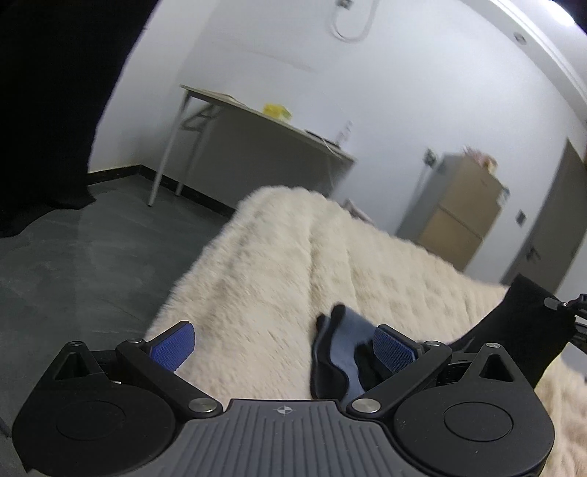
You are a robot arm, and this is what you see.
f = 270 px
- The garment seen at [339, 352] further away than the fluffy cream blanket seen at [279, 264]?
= No
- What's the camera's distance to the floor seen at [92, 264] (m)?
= 0.87
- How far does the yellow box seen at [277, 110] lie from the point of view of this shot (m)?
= 1.34
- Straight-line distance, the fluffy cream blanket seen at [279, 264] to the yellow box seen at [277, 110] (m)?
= 1.27
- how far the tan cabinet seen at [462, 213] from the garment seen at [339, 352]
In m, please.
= 1.34
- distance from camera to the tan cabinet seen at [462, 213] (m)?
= 1.22
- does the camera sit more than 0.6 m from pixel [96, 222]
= Yes
